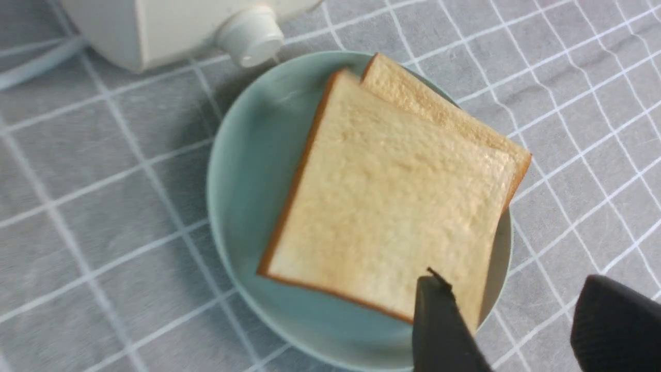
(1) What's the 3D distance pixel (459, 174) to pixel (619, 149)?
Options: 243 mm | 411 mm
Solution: 243 mm
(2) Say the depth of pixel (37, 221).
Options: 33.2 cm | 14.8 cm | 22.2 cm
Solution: 22.2 cm
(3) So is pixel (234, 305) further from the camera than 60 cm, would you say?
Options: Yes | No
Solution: No
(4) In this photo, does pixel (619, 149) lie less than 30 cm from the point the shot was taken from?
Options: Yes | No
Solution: No
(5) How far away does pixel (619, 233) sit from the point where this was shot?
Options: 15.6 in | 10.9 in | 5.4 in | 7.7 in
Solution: 15.6 in
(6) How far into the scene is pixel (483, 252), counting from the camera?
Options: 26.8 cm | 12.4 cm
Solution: 26.8 cm
